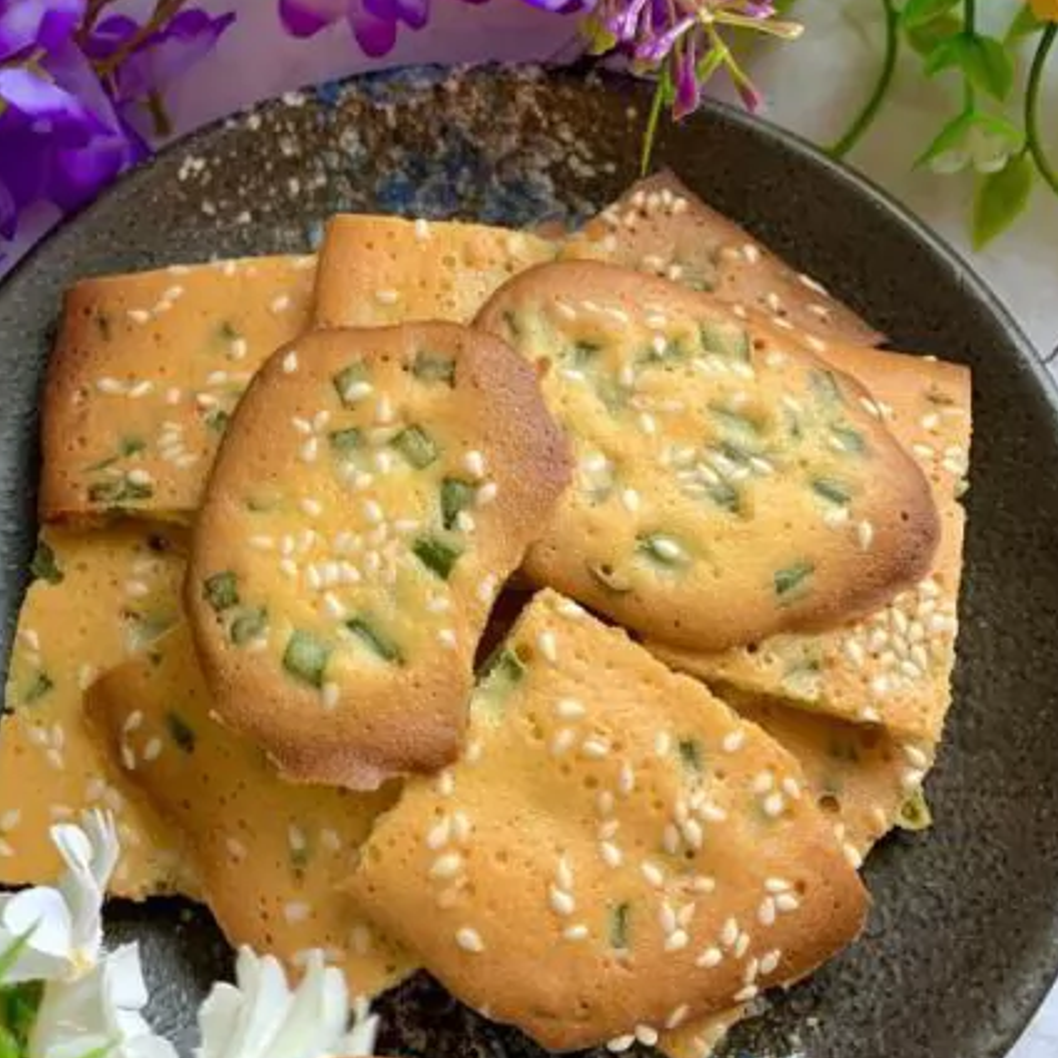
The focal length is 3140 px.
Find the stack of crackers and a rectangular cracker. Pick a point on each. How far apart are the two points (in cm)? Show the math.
Stack of crackers: at (496, 611), depth ≈ 53.5 cm
Rectangular cracker: at (606, 847), depth ≈ 51.4 cm
Difference across the image ≈ 4.1 cm
Depth difference = 53.5 - 51.4 = 2.1 cm
Straight-line distance = √(difference across the image² + depth difference²) = √(4.1² + 2.1²) = 4.6 cm
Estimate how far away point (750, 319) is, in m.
0.544
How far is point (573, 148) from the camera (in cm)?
57.4
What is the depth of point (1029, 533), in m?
0.555
